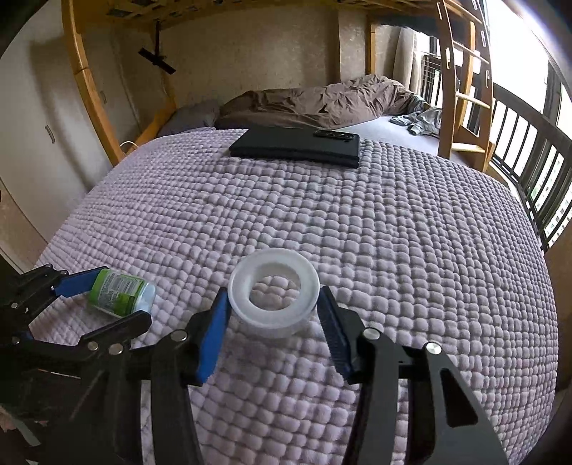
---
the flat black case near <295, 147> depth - 23.6 centimeters.
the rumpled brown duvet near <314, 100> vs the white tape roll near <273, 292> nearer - The white tape roll.
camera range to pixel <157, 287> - 15.5 centimeters.
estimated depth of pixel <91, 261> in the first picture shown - 18.2 centimeters.
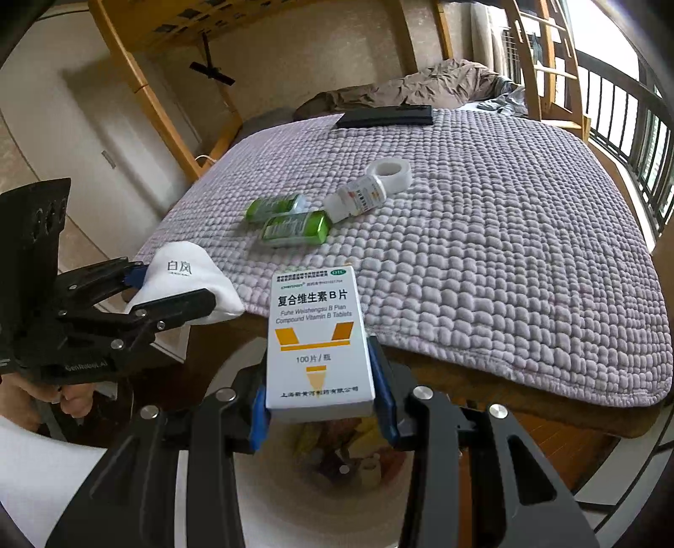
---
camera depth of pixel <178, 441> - 6.1 centimeters.
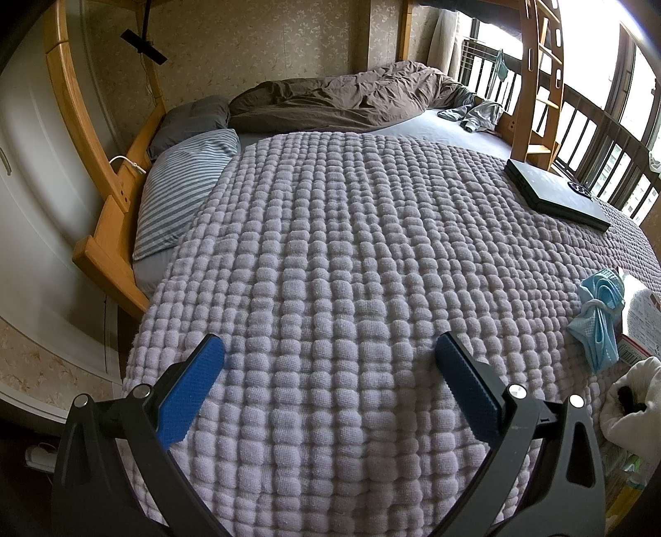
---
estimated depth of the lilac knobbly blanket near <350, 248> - 14.3 centimeters.
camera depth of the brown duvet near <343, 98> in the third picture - 116.0 centimeters.
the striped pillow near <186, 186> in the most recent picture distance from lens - 61.8 centimeters.
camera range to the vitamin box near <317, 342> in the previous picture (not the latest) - 9.5 centimeters.
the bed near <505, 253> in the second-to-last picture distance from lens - 16.2 centimeters.
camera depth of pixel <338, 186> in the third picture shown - 17.6 centimeters.
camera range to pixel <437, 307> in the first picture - 11.7 centimeters.
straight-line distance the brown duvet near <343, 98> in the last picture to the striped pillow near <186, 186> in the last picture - 100.9 centimeters.
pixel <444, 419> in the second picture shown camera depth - 6.2 centimeters.
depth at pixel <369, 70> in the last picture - 143.3 centimeters.
